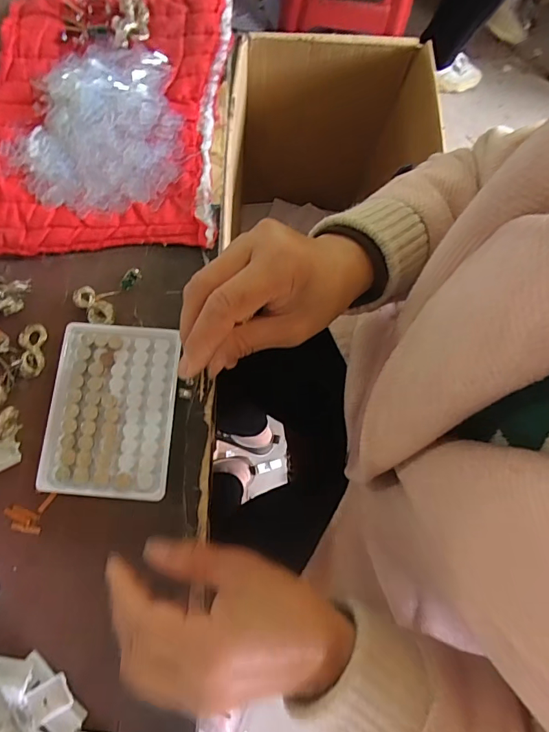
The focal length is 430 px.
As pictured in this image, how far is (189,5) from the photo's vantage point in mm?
433

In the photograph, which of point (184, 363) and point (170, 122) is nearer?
point (184, 363)

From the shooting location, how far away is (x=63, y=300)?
35.0 cm

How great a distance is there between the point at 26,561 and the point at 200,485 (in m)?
0.136

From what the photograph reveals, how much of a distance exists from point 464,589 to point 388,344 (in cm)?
21.8

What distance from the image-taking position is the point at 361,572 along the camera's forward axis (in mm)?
421

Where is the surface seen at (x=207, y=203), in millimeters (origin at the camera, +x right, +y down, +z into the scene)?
(-63, -149, 384)

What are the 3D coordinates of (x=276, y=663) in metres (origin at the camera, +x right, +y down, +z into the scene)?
(-0.001, 0.153, 0.232)

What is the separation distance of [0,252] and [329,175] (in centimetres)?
88.2

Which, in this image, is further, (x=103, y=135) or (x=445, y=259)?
(x=103, y=135)

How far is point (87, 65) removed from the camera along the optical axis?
0.393 meters

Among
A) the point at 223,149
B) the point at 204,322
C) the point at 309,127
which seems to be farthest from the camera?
the point at 309,127

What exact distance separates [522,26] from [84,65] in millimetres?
1589

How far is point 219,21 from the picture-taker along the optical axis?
0.433 metres

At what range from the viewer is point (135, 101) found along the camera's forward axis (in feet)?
1.283

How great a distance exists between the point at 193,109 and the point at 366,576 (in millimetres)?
468

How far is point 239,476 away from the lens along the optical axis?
32.43 inches

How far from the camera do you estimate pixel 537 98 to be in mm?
1387

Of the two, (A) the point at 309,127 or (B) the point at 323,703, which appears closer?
(B) the point at 323,703

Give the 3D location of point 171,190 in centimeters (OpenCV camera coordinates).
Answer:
(-9.6, -16.0, 37.8)

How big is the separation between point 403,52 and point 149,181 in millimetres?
620

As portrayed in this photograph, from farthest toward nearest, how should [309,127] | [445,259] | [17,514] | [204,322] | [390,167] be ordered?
1. [390,167]
2. [309,127]
3. [17,514]
4. [445,259]
5. [204,322]

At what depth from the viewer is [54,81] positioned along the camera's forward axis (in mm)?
382
